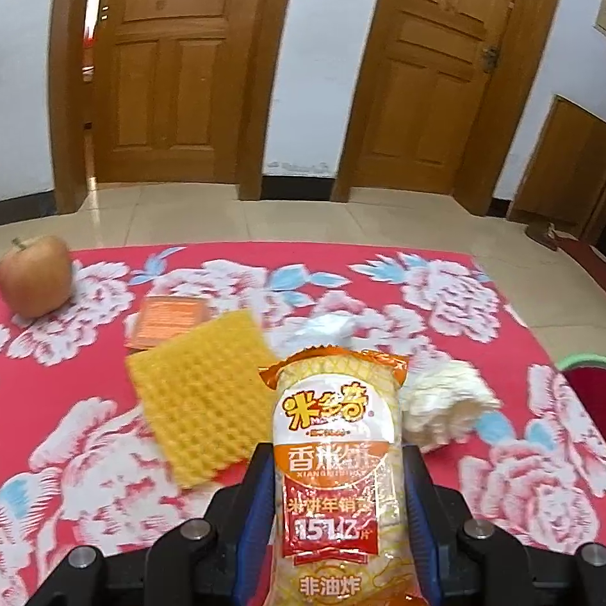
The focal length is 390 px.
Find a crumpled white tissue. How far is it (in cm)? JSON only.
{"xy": [444, 401], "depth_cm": 20.0}
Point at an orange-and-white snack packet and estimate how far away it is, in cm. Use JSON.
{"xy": [337, 488], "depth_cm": 10.1}
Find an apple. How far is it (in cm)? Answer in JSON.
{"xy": [34, 275], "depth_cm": 22.4}
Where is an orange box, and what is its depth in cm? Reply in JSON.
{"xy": [169, 321], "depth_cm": 21.9}
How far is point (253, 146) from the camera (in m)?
1.536
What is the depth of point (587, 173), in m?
2.061
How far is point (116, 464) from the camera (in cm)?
19.2
